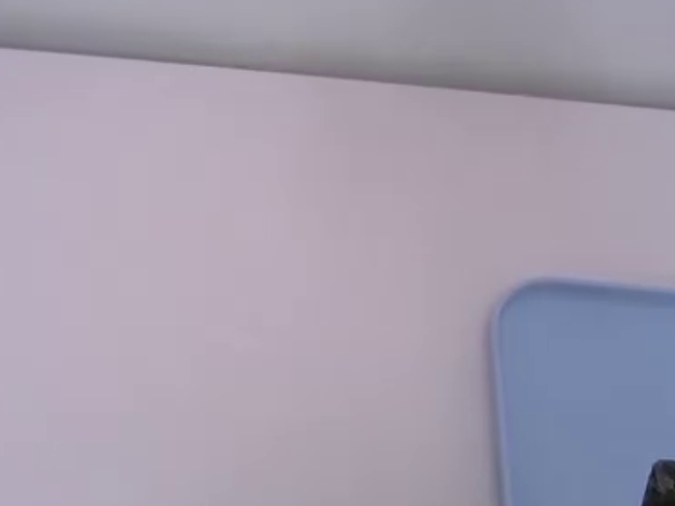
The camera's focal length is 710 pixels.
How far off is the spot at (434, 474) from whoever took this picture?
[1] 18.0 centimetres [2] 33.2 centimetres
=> [2] 33.2 centimetres
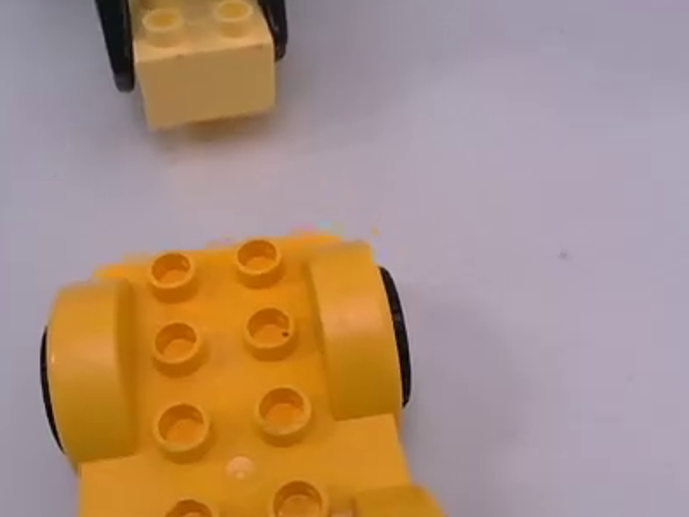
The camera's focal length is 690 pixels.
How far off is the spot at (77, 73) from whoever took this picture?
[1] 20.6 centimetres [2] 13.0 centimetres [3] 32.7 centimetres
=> [1] 20.6 centimetres
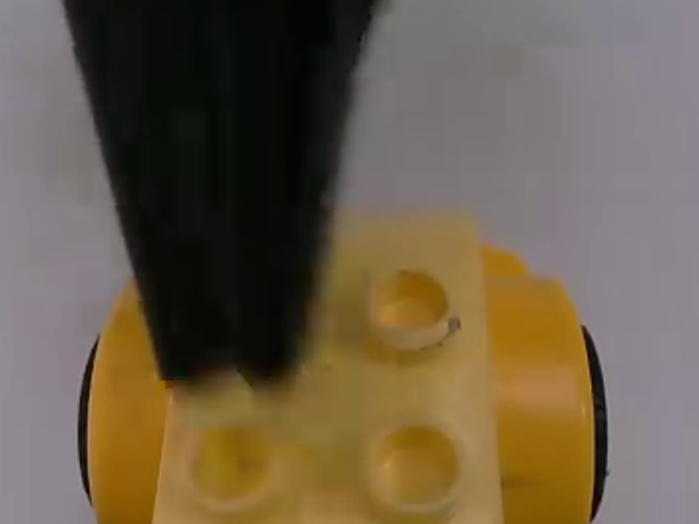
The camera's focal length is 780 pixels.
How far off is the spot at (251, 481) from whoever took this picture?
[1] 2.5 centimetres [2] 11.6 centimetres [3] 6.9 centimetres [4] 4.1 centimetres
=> [3] 6.9 centimetres
